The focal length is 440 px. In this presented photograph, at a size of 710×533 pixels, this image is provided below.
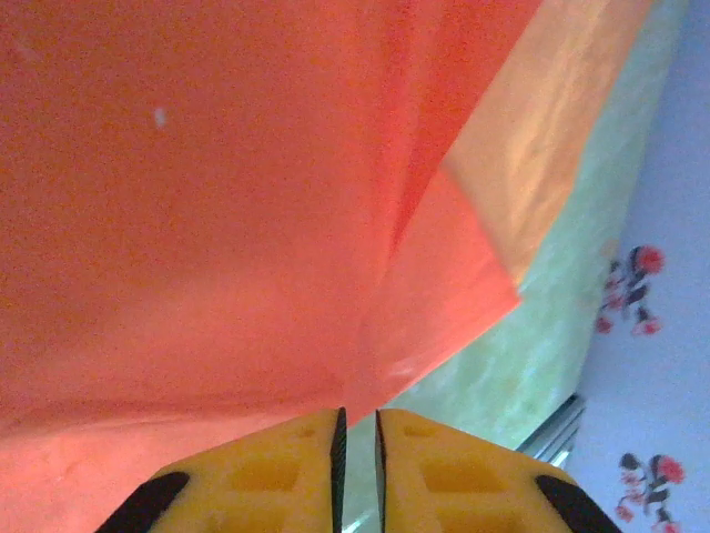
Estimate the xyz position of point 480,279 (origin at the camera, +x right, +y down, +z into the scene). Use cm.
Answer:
(7.3, 0.8, 25.2)

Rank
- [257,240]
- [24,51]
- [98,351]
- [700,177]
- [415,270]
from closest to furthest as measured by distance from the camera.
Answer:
1. [24,51]
2. [98,351]
3. [257,240]
4. [415,270]
5. [700,177]

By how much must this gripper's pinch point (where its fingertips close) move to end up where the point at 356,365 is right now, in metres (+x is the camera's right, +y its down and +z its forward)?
(0.000, 0.014, 0.098)

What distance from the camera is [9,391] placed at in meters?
0.102

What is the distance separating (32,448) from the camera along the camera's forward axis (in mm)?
110

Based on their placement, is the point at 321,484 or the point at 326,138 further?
the point at 326,138

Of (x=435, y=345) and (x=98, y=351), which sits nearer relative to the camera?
(x=98, y=351)

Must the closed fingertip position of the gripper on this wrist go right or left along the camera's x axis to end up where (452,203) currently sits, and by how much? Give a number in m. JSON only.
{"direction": "right", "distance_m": 0.045}

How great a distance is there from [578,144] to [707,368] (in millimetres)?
330

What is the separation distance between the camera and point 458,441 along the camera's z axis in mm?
74

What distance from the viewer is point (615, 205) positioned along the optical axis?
39.4 centimetres

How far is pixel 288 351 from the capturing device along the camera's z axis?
162mm

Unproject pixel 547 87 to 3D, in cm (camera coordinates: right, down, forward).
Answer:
(10.7, -9.9, 24.0)

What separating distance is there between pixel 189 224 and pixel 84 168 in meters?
0.029

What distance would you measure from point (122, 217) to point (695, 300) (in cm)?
53.8

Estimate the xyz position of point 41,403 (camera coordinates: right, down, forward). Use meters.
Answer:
(-0.078, 0.034, 0.108)

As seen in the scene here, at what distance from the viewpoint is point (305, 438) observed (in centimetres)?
7.6

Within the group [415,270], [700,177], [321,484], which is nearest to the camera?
[321,484]

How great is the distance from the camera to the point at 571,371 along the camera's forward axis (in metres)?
0.460

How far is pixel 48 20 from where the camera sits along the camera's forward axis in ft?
0.287

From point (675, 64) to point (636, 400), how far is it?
14.41 inches

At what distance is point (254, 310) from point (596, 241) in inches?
13.62

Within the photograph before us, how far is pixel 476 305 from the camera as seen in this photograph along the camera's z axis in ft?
0.842

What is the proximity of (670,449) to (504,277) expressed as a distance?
402 millimetres

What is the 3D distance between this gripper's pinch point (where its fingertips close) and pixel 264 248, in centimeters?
6.5

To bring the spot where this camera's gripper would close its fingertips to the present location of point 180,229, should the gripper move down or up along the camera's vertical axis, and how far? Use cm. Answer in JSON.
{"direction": "up", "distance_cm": 4.0}

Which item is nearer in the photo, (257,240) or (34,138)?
(34,138)
